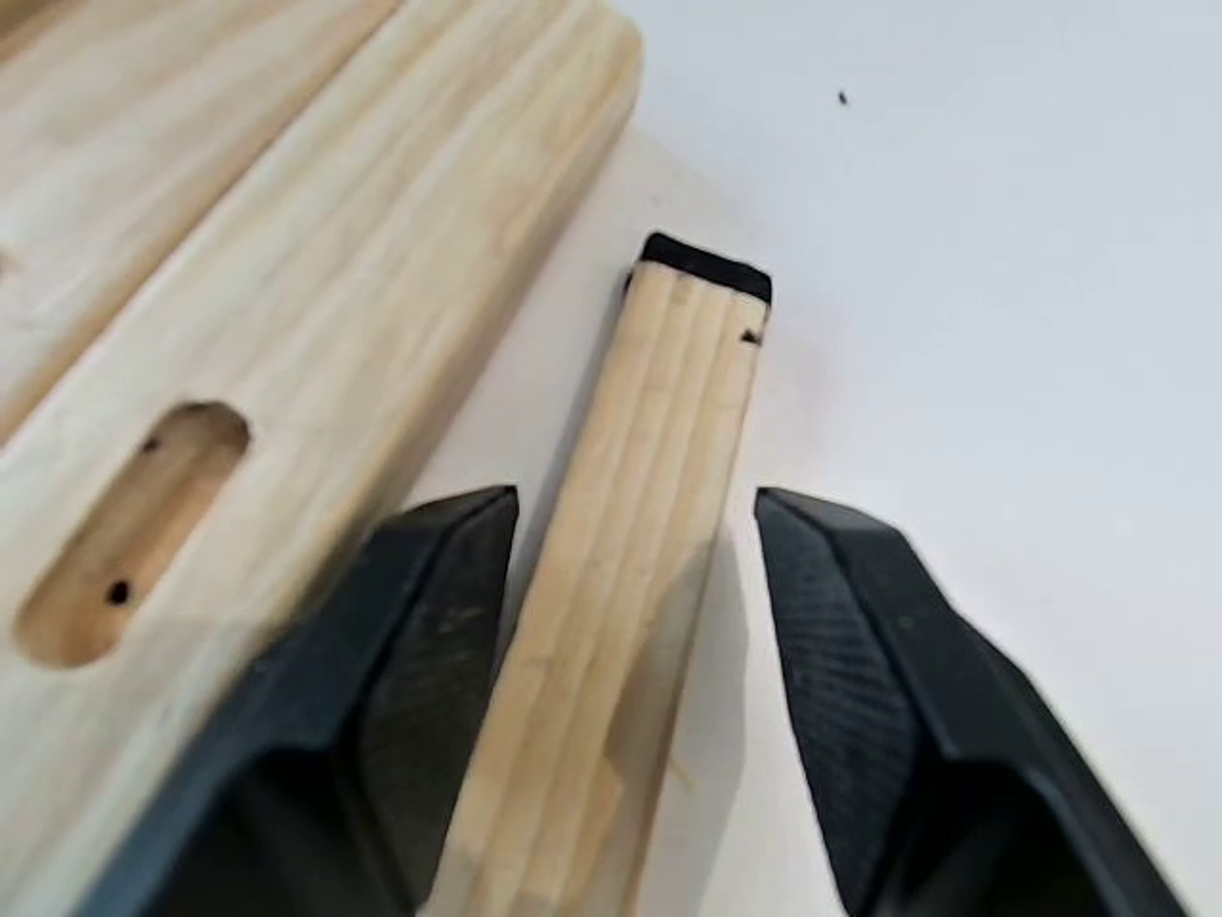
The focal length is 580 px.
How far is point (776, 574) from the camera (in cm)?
9.0
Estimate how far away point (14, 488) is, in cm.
6.4
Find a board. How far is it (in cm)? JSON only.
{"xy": [554, 816], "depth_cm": 8.1}
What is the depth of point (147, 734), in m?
0.06
